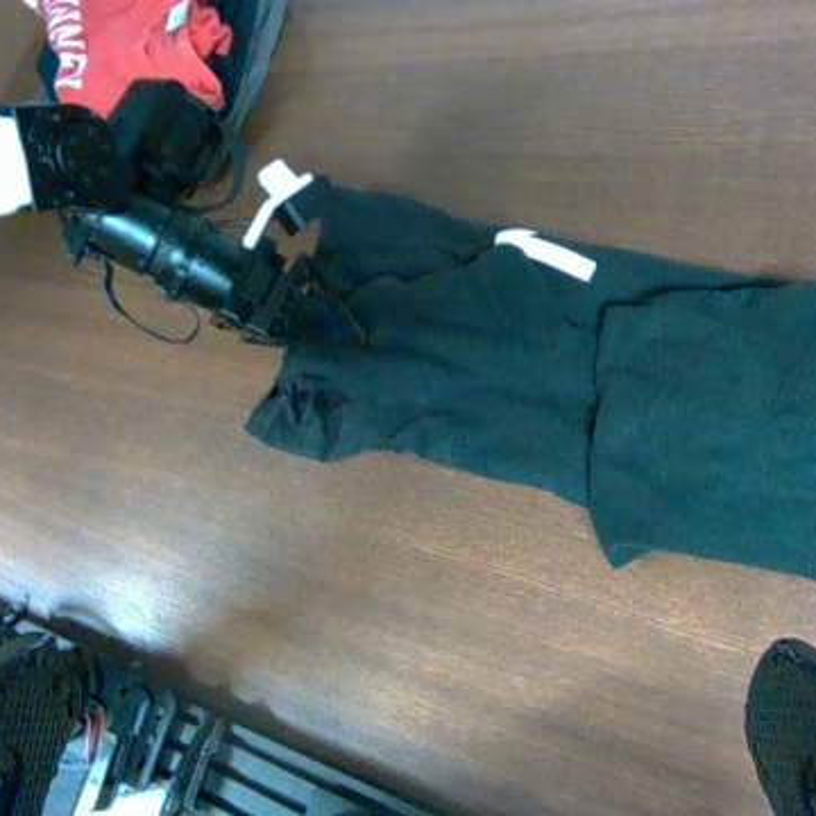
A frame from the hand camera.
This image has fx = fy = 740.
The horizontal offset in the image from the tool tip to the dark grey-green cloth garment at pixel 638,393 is 0.144 m right.
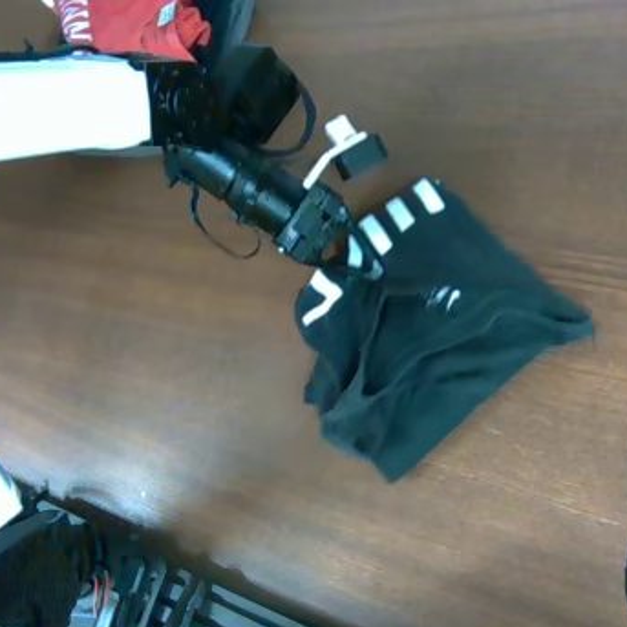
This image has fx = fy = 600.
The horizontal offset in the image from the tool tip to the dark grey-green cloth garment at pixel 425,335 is 0.059 m right.
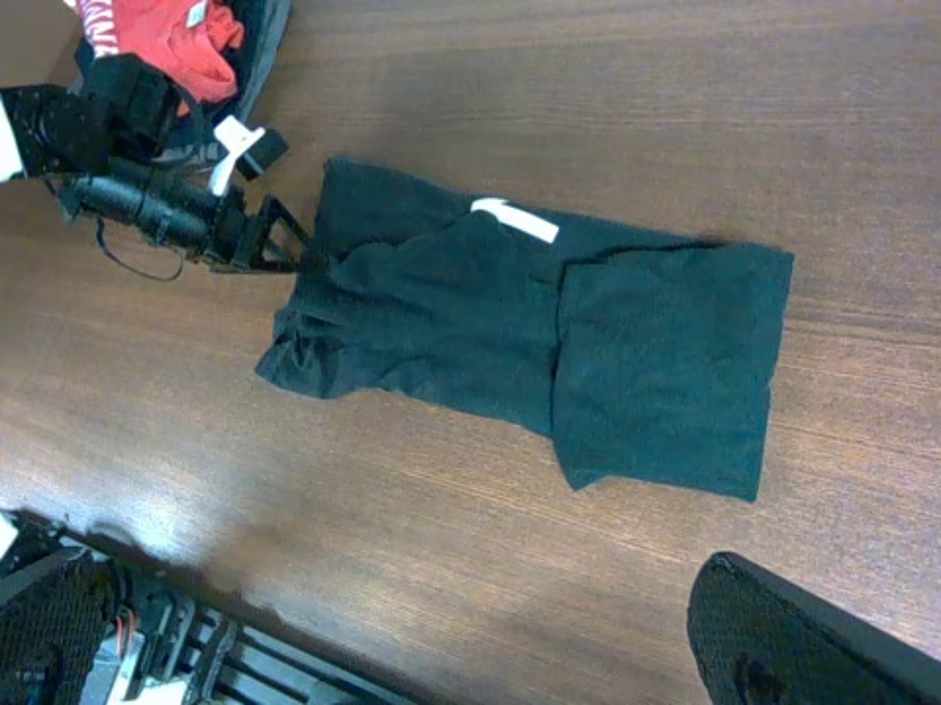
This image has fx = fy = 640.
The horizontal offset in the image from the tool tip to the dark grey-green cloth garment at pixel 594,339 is 0.144 m right.
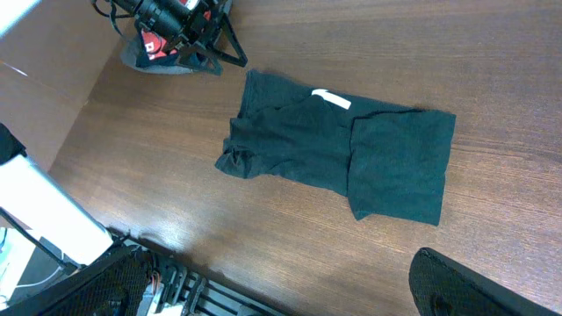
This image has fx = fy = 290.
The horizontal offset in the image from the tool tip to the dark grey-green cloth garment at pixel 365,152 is 0.141 m right.
